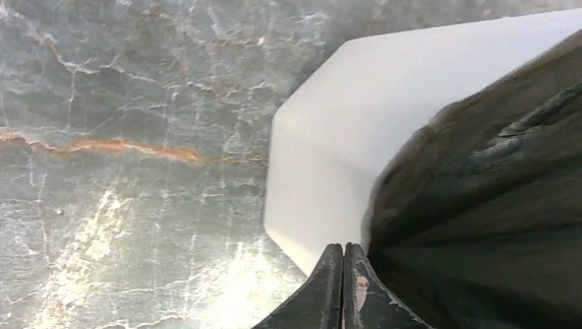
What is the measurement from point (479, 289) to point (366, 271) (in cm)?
3.5

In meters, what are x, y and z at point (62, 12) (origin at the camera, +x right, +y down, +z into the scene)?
(-0.081, -0.054, 0.174)

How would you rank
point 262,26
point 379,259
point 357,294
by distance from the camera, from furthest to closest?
point 262,26 > point 379,259 > point 357,294

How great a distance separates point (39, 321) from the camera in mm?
190

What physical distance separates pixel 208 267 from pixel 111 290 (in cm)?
4.5

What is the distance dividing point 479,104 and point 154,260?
162 millimetres

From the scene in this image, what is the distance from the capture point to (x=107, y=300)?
0.204 m

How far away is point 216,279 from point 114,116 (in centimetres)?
9.6

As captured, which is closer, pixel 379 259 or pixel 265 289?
pixel 379 259

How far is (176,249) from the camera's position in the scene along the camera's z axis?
0.217 meters

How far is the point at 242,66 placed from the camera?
0.217 meters

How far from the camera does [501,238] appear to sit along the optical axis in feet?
0.377

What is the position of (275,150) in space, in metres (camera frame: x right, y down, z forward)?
(-0.007, -0.007, 0.226)

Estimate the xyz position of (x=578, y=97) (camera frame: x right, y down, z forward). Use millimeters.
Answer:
(70, -17, 100)

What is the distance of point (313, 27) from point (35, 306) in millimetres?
179

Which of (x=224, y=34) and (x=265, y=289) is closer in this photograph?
(x=224, y=34)

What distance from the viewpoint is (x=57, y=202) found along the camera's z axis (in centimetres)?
18.5

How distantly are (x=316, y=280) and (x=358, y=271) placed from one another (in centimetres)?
1.2

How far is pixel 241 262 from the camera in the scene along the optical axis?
24.0 cm

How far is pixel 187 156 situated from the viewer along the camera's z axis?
0.692 ft

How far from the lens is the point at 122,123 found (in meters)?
0.192

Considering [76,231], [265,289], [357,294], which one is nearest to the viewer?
[357,294]
